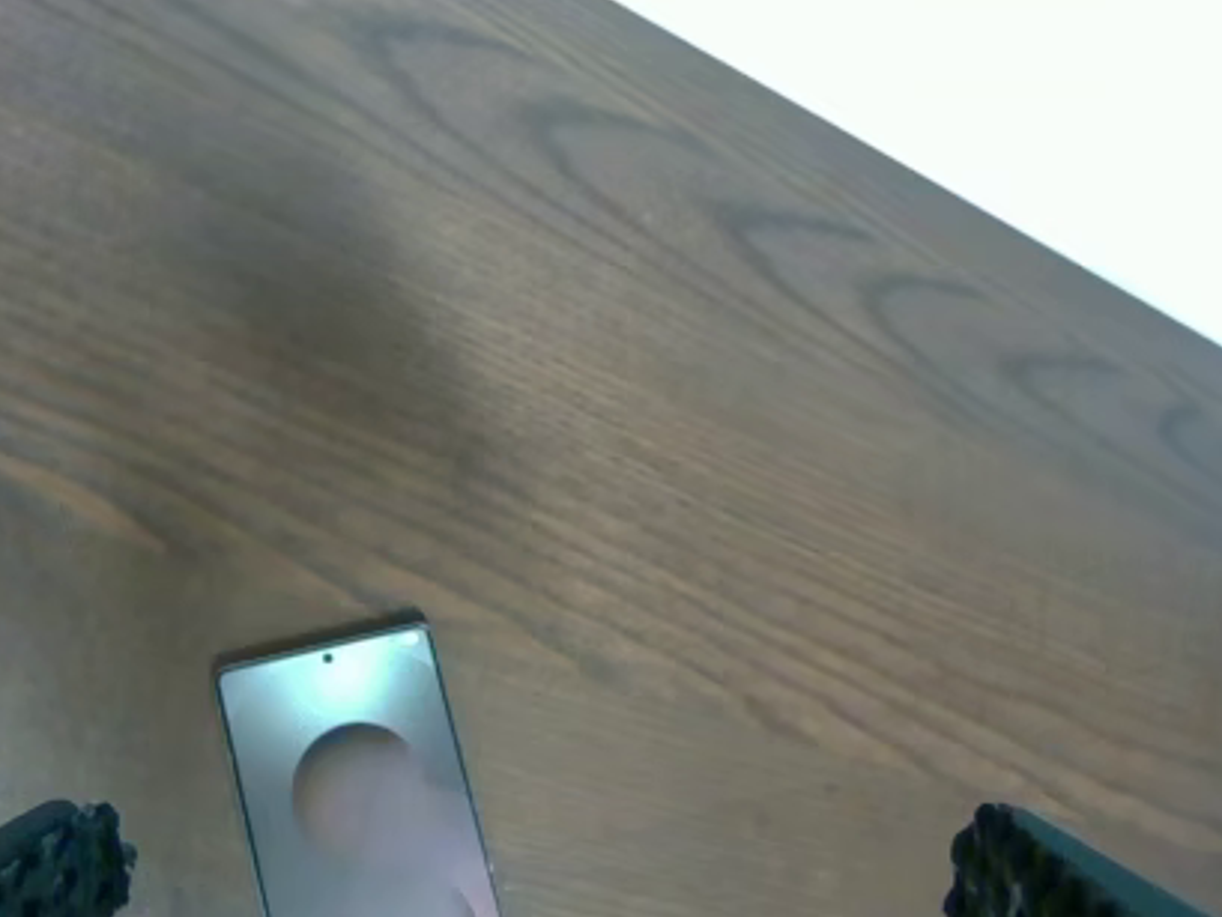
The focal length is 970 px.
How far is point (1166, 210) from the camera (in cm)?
56.9
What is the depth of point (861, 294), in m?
0.518
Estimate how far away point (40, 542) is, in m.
0.313
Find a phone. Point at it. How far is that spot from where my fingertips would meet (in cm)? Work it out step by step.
Where the fingertips would meet: at (530, 861), depth ~ 9.5 cm
Phone: at (348, 769), depth ~ 32.5 cm
Ahead = object depth - fingertip depth = 32.5 - 9.5 = 23.0 cm
Right of the fingertips ~ -6.4 cm
Down from the fingertips ~ 5.1 cm
Distance = sqrt(ahead**2 + right**2 + down**2) = sqrt(23.0**2 + (-6.4)**2 + 5.1**2) = 24.4 cm
